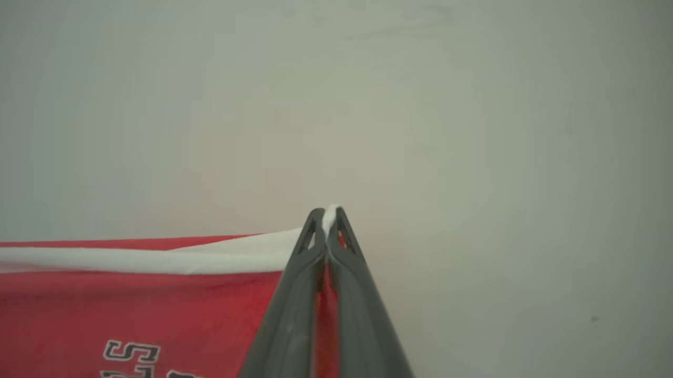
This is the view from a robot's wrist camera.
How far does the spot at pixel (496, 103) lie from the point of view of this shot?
Approximately 23.5 cm

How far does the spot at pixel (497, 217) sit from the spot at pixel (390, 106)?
Approximately 14.6 cm

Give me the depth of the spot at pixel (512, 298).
Approximately 23.8 cm

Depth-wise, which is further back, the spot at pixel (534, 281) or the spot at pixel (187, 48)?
The spot at pixel (187, 48)

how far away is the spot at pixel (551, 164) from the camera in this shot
Approximately 22.8 cm

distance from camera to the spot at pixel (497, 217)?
Approximately 23.8 cm

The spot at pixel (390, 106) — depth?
Approximately 24.7 cm

